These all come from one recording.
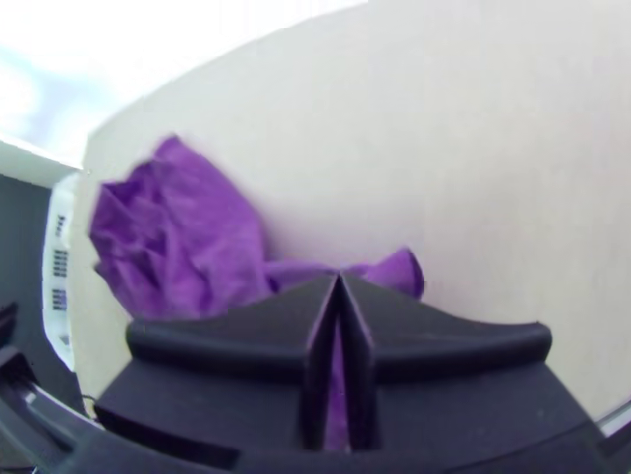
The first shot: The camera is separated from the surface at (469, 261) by 201 mm.
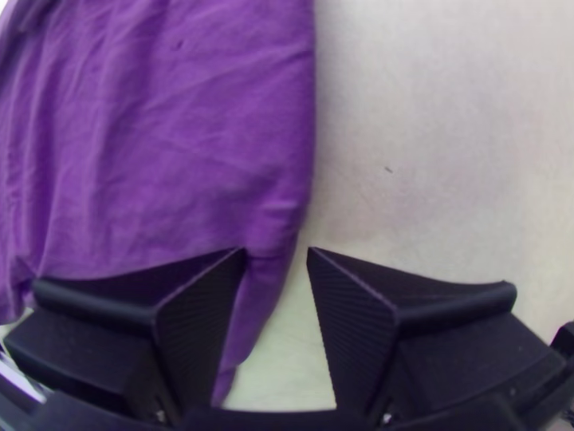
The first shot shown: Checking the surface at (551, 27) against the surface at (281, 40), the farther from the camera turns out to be the surface at (281, 40).
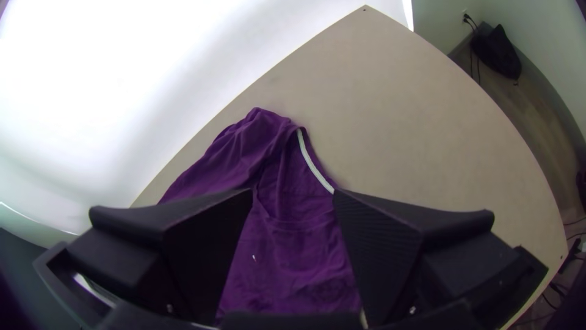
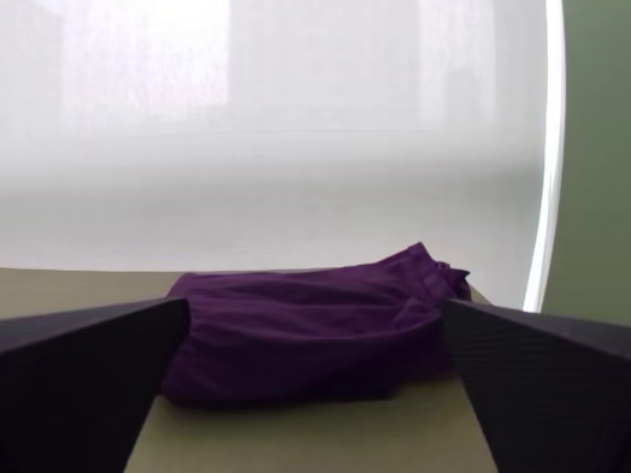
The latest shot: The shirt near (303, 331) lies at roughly 309 mm from the camera.
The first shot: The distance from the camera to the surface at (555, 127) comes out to 173 mm.
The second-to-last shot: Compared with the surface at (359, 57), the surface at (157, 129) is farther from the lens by 137 mm.
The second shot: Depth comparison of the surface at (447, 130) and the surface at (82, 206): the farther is the surface at (82, 206).
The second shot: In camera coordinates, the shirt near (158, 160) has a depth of 116 mm.
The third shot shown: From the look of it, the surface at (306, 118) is 391 mm from the camera.
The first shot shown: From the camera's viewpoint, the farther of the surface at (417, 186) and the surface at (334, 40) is the surface at (334, 40).
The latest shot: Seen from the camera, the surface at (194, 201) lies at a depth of 596 mm.
